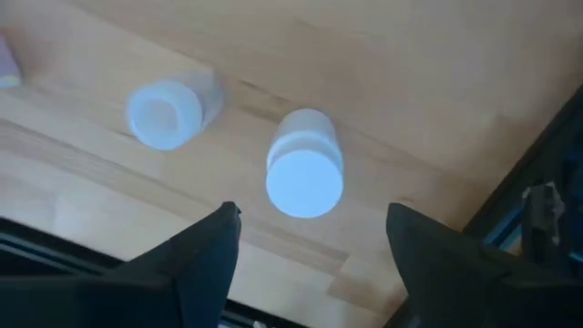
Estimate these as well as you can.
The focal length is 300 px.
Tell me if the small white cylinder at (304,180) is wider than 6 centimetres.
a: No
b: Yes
a
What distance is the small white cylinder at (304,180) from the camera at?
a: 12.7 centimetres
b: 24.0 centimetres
a
